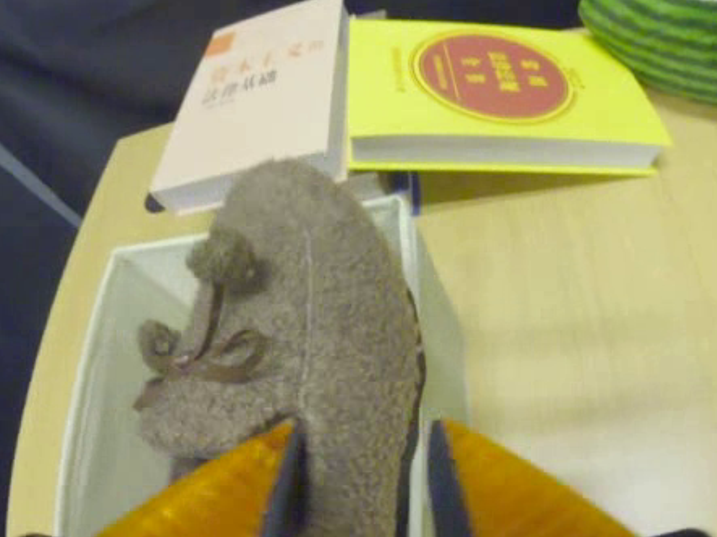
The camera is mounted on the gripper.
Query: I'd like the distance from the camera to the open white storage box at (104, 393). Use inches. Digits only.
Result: 11.5
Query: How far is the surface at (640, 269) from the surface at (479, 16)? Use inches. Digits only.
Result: 16.8
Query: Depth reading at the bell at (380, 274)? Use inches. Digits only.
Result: No bell visible
